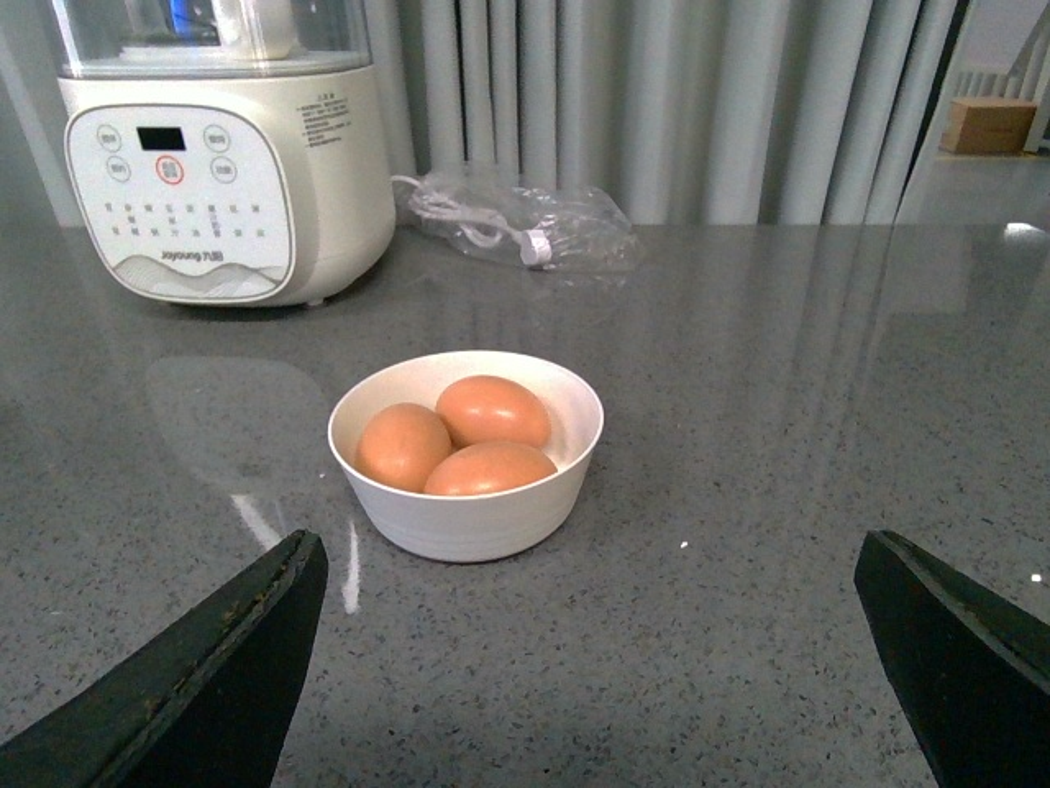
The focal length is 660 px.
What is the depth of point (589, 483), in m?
0.320
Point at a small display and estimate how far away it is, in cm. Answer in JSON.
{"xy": [158, 138], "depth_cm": 41.5}
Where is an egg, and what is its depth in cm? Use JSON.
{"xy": [483, 409], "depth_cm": 30.8}
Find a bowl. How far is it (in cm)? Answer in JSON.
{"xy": [468, 529], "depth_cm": 25.0}
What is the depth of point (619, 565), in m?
0.271
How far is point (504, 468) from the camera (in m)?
0.258
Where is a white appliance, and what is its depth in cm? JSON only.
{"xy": [227, 155], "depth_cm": 41.8}
